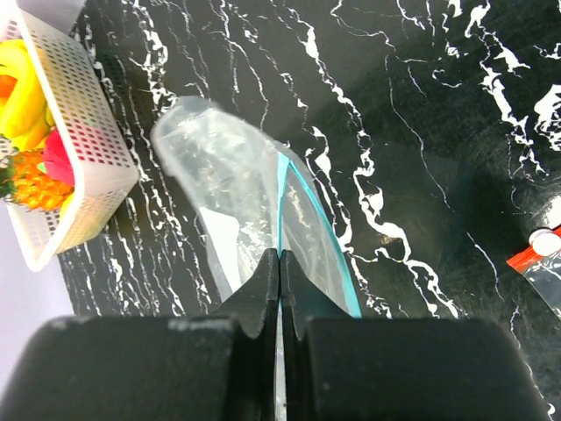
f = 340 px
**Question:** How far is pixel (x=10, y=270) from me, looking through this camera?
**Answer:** It's 70.5 cm away.

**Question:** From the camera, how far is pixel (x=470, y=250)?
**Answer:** That's 25.6 cm.

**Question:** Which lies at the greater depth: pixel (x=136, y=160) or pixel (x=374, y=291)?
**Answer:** I'd go with pixel (x=136, y=160).

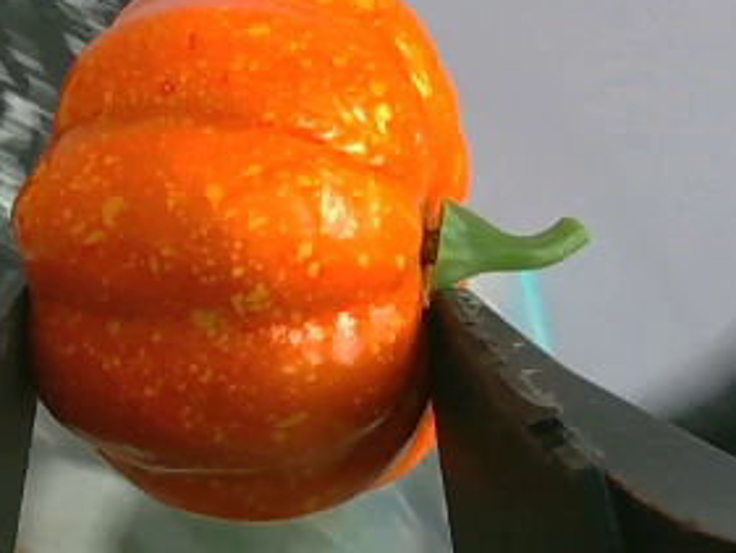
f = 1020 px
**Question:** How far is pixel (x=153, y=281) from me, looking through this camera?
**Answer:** It's 11.7 cm away.

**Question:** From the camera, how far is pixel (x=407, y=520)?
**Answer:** That's 70.0 cm.

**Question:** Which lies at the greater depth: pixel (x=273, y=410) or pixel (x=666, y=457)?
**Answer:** I'd go with pixel (x=273, y=410).

